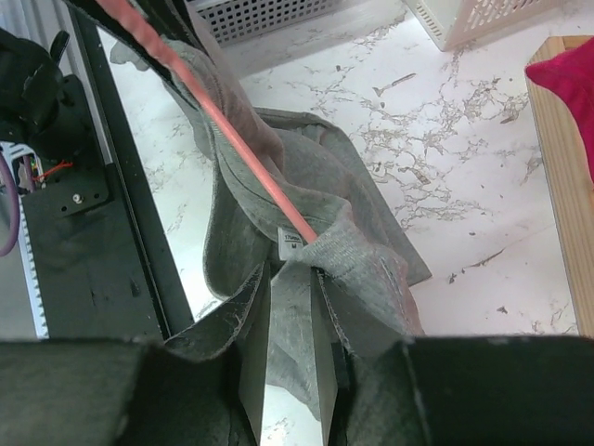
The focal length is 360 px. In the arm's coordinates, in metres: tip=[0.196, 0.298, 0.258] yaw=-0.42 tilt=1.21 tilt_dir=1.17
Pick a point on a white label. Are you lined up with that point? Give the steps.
White label: at (290, 243)
Spot straight below the gripper: (290, 274)
Error right in the picture ≈ -0.001 m
Error up in the picture ≈ 0.022 m
Picture right, in the arm's axes = (cos(yaw), sin(yaw)) = (cos(-0.42), sin(-0.42)) = (0.913, -0.408)
Picture up, in the arm's axes = (-sin(yaw), cos(yaw)) = (0.408, 0.913)
Move = error right × picture right + error up × picture up = -0.001 × (0.913, -0.408) + 0.022 × (0.408, 0.913) = (0.008, 0.020) m
Target = tip + move = (0.196, 0.298) + (0.008, 0.020) = (0.204, 0.318) m
Distance to move = √(0.008² + 0.020²) = 0.022 m
Lined up (within 0.02 m)? 0.022 ≥ 0.02, so no
